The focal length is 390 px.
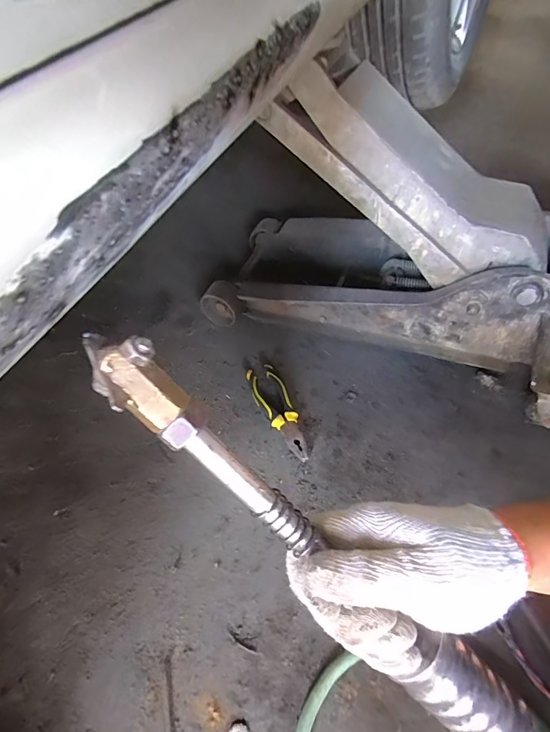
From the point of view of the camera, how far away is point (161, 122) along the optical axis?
0.193 m

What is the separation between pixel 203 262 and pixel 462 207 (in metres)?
0.625

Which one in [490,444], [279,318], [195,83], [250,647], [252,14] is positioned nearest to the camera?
[195,83]

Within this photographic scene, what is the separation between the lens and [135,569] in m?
0.491

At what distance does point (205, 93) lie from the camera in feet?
0.712

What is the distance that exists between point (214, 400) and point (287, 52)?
48.9 centimetres

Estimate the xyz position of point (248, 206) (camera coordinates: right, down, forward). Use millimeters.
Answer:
(-71, -424, 1112)

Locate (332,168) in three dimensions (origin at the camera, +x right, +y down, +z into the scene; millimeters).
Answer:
(81, -269, 574)

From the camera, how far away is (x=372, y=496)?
53.6cm

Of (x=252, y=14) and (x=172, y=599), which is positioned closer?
(x=252, y=14)

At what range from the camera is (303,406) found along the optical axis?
0.653 meters

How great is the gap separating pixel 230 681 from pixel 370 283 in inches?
28.76

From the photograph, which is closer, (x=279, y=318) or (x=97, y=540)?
(x=97, y=540)

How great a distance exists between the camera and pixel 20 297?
15.2 centimetres

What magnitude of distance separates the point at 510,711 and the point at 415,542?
5.56 inches

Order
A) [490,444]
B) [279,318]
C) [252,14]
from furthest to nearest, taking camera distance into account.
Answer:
1. [279,318]
2. [490,444]
3. [252,14]

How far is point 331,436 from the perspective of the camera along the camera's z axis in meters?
0.604

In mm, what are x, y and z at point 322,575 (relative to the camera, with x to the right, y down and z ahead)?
(24, 107, 182)

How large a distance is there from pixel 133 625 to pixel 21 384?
19.35 inches

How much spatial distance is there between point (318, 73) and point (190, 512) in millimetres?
599

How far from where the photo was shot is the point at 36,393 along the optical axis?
2.328 ft

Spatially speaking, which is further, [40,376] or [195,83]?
[40,376]

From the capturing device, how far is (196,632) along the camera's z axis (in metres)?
0.438
